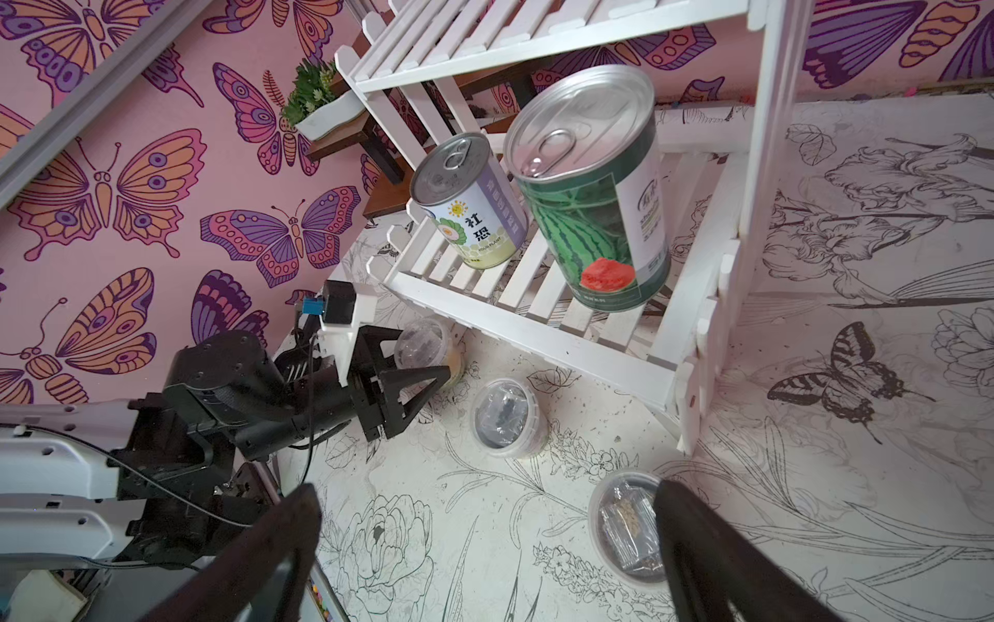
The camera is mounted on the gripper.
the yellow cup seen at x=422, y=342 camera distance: 0.408 m
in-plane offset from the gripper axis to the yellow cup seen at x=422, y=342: 0.080 m to the left, 0.130 m down
